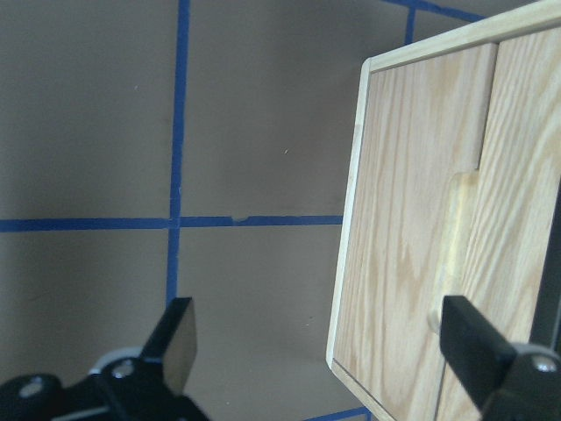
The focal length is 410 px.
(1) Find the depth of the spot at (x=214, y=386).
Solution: The estimated depth of the spot at (x=214, y=386) from the camera is 415 millimetres.
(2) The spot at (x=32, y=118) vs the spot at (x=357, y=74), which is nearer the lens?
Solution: Comparing the spot at (x=32, y=118) and the spot at (x=357, y=74), the smaller distance from the camera belongs to the spot at (x=32, y=118).
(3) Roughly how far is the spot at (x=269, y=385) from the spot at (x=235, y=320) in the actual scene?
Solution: Measured point to point, the spot at (x=269, y=385) and the spot at (x=235, y=320) are 89 millimetres apart.
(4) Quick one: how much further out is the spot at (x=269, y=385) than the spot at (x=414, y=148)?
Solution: The extra depth of the spot at (x=269, y=385) over the spot at (x=414, y=148) is 95 millimetres.
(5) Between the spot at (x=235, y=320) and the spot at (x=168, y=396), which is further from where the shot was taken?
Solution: Depth comparison of the spot at (x=168, y=396) and the spot at (x=235, y=320): the farther is the spot at (x=235, y=320).
